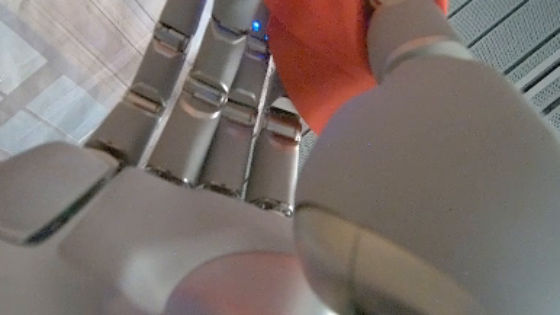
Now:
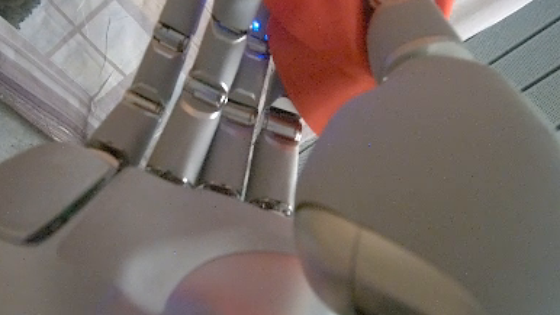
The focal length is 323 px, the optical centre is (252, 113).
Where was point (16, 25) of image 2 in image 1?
out of view
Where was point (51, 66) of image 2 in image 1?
out of view
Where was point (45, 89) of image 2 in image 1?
out of view
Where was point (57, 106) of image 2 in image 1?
out of view
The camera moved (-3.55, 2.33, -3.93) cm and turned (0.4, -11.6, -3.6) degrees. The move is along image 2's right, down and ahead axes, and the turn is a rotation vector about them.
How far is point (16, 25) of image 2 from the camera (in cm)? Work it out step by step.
In image 1: out of view, so can't triangulate
Estimated depth ≈ 55.6 cm
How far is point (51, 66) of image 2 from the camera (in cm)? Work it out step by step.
In image 1: out of view, so can't triangulate
Estimated depth ≈ 60.6 cm
